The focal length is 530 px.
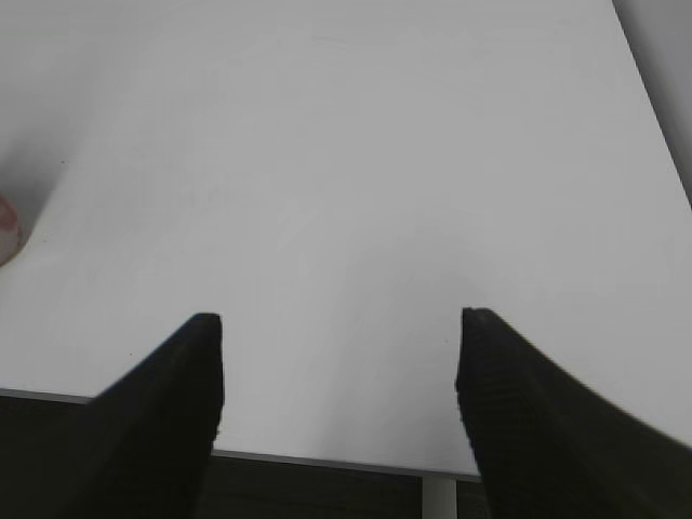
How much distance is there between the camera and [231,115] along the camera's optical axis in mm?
509

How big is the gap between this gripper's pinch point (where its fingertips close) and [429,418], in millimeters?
245

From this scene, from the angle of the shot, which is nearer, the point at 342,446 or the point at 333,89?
the point at 342,446

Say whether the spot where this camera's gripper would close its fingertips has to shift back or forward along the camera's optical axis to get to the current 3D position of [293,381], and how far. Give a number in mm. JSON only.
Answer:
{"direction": "forward", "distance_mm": 235}

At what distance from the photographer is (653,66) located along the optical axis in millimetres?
575

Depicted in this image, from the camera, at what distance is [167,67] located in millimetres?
549

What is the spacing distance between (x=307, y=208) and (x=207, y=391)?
34.1 cm

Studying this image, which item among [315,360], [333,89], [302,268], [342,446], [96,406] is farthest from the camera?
[333,89]

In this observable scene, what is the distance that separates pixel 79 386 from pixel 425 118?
0.365m

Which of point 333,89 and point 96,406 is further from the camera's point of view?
point 333,89

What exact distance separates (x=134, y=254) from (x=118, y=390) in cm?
35.4

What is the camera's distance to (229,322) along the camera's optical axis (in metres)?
0.381

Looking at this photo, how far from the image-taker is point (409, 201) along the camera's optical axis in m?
0.449

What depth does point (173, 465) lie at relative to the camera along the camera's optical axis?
0.295 feet

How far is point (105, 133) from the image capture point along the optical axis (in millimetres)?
492

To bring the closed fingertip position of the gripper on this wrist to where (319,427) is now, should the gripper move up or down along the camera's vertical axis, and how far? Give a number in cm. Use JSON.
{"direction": "down", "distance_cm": 9.4}

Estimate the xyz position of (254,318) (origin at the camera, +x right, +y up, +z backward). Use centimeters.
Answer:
(-6.8, -5.7, -38.4)

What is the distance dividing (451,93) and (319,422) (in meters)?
0.346

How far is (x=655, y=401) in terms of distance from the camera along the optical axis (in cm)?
35.2

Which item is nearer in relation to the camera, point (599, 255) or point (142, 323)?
point (142, 323)

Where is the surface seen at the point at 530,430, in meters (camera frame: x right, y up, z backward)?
(0.028, -0.029, -0.082)

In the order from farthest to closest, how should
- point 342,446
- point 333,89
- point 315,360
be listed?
point 333,89 → point 315,360 → point 342,446

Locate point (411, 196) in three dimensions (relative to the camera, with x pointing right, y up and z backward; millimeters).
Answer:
(54, 37, -453)

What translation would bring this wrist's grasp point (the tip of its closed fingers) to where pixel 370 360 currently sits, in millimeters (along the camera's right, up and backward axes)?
(16, -58, -244)

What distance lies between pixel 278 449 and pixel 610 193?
0.341 meters

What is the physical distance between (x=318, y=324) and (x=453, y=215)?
0.148 meters

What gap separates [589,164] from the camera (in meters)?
0.476
